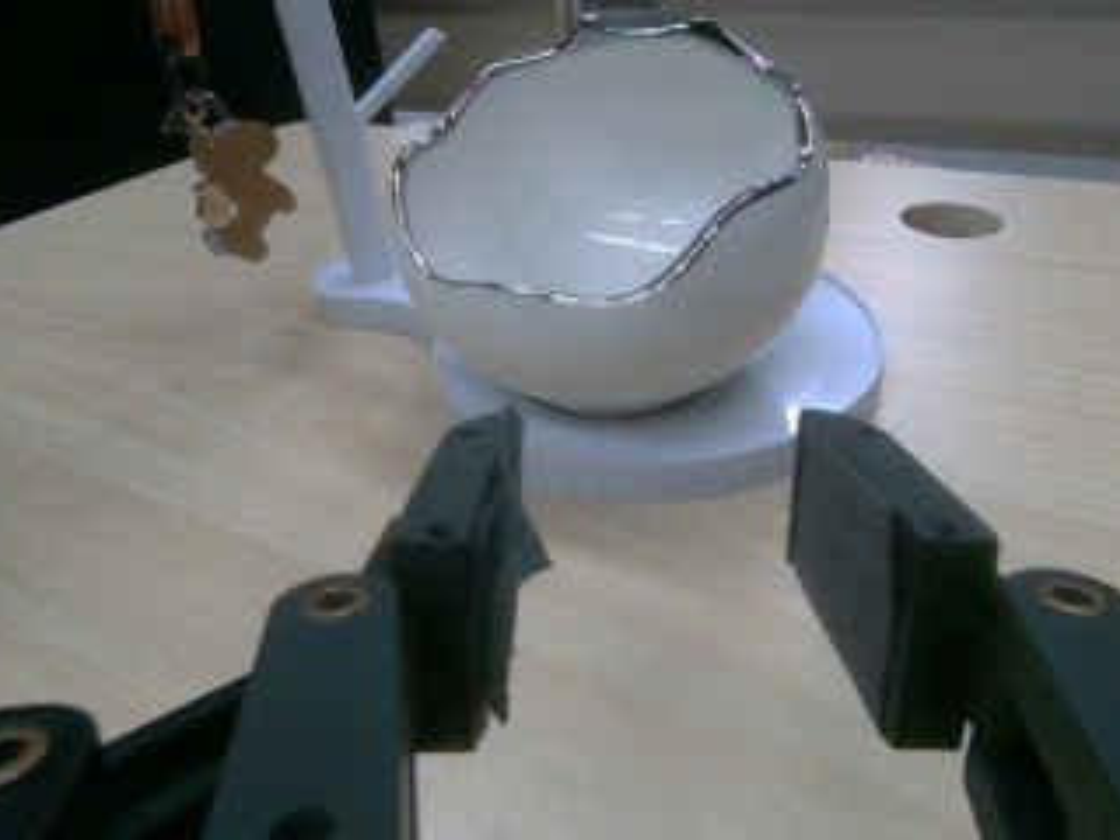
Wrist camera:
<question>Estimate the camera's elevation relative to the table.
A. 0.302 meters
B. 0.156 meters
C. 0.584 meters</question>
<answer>B. 0.156 meters</answer>
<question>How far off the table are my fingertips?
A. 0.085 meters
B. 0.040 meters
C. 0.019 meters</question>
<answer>A. 0.085 meters</answer>
